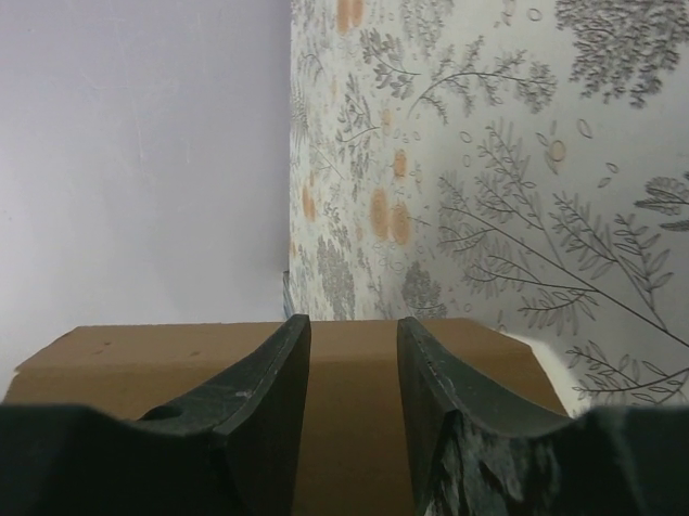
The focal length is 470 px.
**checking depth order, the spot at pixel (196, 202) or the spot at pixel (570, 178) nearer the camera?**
Going with the spot at pixel (570, 178).

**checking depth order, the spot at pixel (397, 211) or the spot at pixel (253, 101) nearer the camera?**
Going with the spot at pixel (397, 211).

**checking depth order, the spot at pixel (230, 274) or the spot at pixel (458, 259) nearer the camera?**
Going with the spot at pixel (458, 259).

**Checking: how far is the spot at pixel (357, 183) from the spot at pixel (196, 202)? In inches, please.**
Best guess: 17.2 inches.

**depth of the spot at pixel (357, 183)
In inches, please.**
Around 15.6 inches.

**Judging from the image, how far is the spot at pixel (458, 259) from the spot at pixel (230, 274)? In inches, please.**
Approximately 25.9 inches.

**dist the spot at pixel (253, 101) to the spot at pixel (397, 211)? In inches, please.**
About 18.2 inches.

